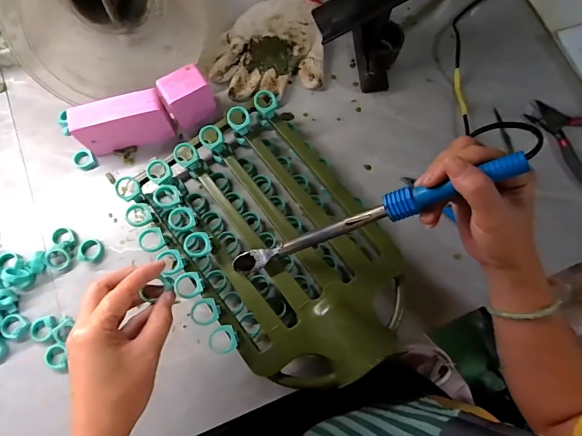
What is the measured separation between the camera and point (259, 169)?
1.603 feet

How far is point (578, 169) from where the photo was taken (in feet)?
1.627

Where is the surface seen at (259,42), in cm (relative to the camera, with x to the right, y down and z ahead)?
(-4.5, -25.4, 54.1)

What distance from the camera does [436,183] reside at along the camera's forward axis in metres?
0.298

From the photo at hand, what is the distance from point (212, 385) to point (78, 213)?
10.80 inches

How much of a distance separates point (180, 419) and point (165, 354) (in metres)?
0.074

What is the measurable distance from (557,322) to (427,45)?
0.426 meters

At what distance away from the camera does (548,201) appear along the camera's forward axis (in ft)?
1.662

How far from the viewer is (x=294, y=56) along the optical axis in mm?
531

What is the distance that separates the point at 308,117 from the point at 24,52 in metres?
0.329

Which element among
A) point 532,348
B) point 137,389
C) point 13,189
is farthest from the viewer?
point 13,189

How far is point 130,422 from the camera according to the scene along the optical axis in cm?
28.1

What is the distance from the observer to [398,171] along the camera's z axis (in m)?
0.490

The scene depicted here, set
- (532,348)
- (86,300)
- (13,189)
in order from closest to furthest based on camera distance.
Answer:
(86,300), (532,348), (13,189)

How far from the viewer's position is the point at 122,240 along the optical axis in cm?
46.6

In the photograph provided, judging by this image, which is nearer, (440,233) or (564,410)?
(564,410)

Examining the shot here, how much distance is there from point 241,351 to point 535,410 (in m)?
0.307

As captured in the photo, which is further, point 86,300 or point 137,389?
point 86,300

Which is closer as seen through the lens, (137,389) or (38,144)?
(137,389)

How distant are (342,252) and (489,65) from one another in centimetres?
38.3

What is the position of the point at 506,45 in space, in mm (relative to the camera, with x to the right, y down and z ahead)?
(323, -258, 560)

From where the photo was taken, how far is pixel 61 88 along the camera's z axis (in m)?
0.428

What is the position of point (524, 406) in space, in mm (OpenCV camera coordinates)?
(246, 200, 392)
